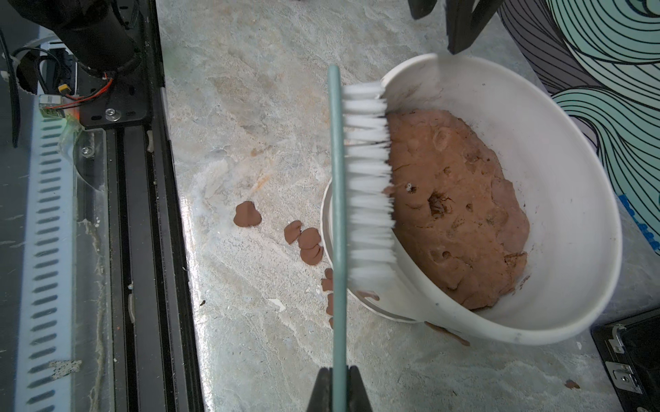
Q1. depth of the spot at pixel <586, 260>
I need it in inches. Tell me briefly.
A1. The estimated depth of the spot at pixel <586, 260> from the camera is 6.0 inches.

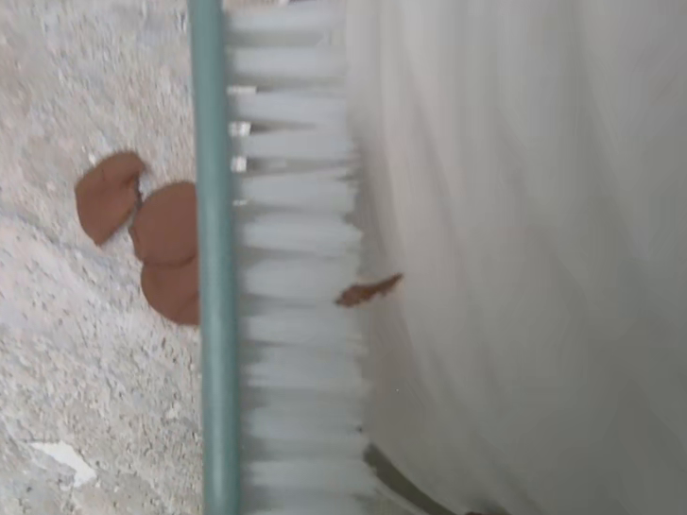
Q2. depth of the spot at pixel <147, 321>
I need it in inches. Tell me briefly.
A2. The estimated depth of the spot at pixel <147, 321> from the camera is 7.1 inches.

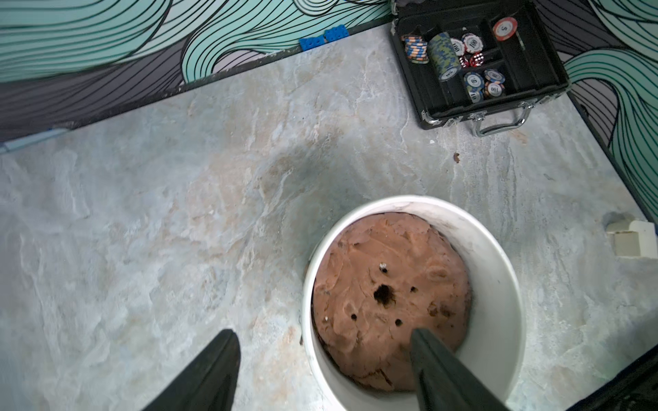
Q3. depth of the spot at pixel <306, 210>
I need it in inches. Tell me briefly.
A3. The estimated depth of the spot at pixel <306, 210> from the camera is 15.1 inches.

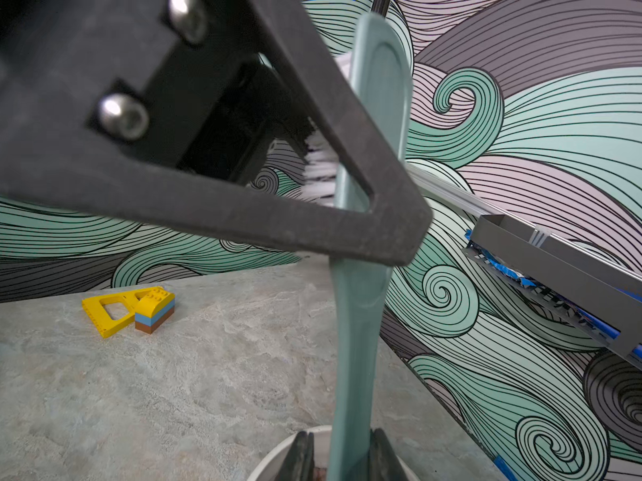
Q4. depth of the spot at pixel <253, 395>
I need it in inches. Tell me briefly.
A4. The estimated depth of the spot at pixel <253, 395> from the camera is 17.3 inches.

